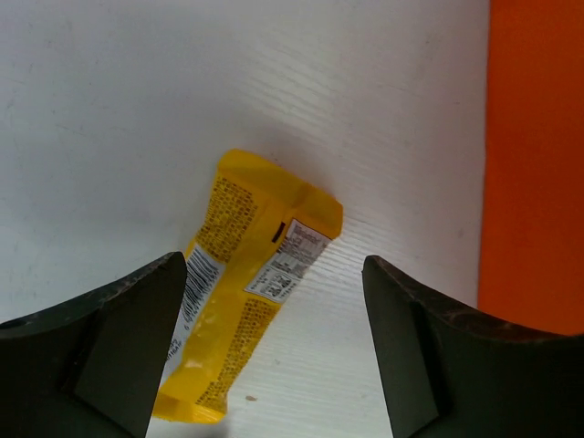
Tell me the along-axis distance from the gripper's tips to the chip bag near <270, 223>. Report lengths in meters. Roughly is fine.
0.02
